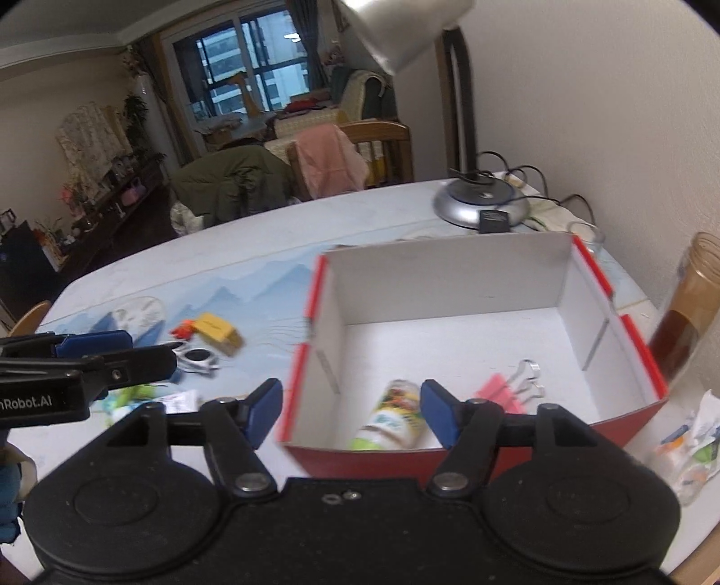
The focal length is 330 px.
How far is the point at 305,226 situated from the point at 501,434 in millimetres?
591

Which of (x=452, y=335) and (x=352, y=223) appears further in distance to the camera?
(x=352, y=223)

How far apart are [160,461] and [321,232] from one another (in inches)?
22.30

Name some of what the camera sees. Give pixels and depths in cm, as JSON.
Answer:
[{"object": "red-and-white cardboard box", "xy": [450, 288], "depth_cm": 36.3}]

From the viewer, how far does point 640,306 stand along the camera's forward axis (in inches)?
13.21

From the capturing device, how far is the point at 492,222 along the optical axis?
0.46 meters

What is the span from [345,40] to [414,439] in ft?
13.23

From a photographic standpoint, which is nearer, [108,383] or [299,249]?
[108,383]

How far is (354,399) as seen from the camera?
0.34 meters

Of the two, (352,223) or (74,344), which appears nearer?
(74,344)

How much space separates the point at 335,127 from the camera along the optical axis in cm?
107.5

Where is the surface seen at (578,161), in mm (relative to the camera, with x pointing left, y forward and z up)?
(-434, 499, 285)

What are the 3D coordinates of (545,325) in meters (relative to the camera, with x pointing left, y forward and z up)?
(-0.225, 0.351, -0.020)

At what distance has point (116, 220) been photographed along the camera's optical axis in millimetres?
2829

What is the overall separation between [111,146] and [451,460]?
14.791 feet

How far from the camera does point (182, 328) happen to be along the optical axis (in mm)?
452

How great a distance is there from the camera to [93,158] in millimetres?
2584

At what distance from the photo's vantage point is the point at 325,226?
0.61 meters
